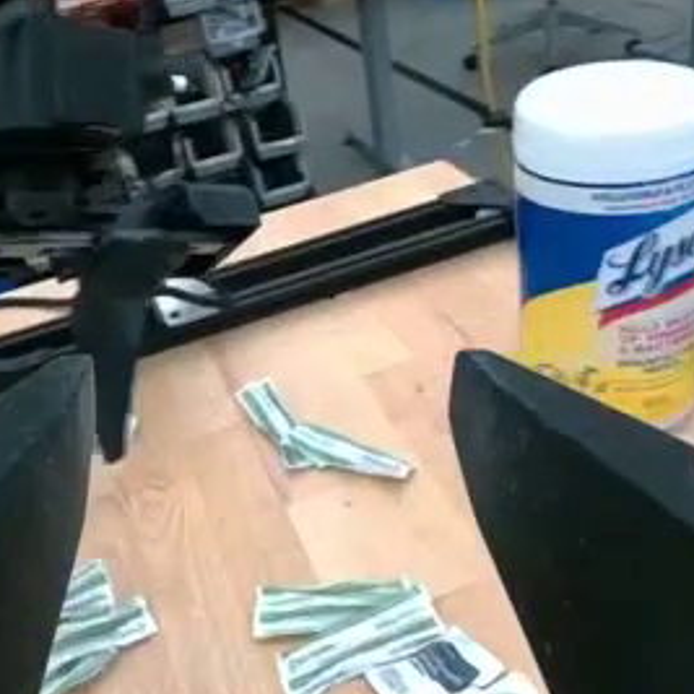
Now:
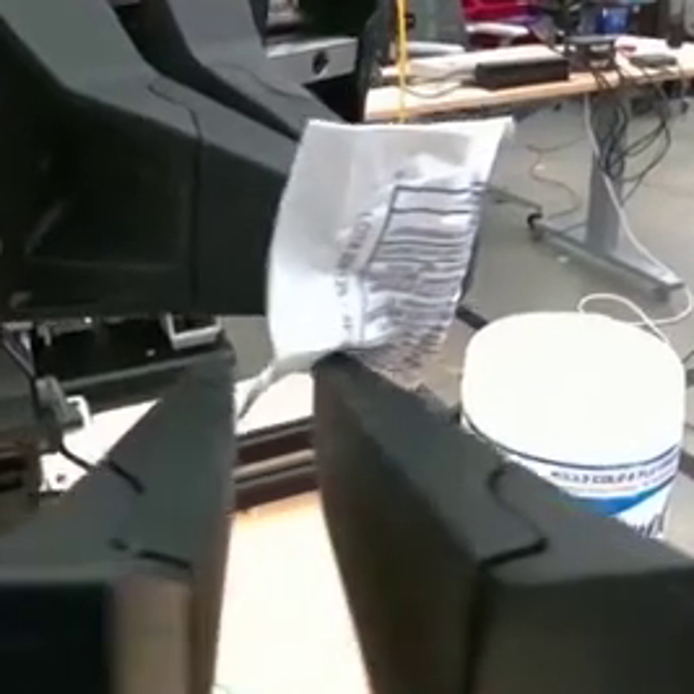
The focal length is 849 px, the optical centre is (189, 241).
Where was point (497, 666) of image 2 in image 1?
on the gripper
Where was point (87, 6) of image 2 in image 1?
out of view
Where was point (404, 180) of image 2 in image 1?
moved
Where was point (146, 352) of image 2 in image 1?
hidden
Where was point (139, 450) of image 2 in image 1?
on the gripper
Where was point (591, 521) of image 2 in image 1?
on the gripper
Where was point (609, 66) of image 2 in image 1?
out of view
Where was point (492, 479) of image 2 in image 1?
on the gripper
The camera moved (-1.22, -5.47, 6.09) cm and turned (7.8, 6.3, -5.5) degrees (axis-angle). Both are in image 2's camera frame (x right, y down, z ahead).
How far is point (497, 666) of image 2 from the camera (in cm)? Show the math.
Same point in image 1: it moves with the camera, so can't triangulate
Estimated depth ≈ 5.6 cm
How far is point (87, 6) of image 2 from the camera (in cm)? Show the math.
Same point in image 1: out of view, so can't triangulate
Estimated depth ≈ 14.1 cm
